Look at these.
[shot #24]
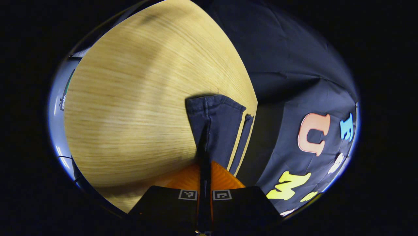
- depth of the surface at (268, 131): 54.4 centimeters.
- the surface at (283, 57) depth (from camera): 34.1 centimeters.
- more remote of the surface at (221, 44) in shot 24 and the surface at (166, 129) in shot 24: The surface at (221, 44) in shot 24.
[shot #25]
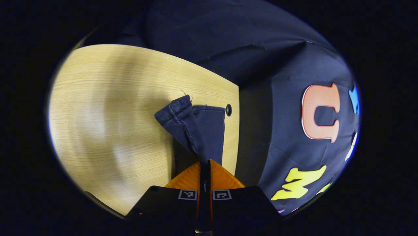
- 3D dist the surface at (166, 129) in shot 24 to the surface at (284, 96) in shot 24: 65.9 centimeters.
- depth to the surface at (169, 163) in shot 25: 18.8 centimeters.
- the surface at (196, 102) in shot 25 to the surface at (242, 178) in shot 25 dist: 55.9 centimeters.
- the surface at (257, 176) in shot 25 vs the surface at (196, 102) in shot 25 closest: The surface at (196, 102) in shot 25.
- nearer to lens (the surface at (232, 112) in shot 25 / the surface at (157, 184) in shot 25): The surface at (157, 184) in shot 25.
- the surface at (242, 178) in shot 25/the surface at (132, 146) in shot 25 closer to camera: The surface at (132, 146) in shot 25.
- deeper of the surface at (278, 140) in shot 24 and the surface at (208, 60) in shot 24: The surface at (278, 140) in shot 24.
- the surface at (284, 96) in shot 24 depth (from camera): 48.6 centimeters.
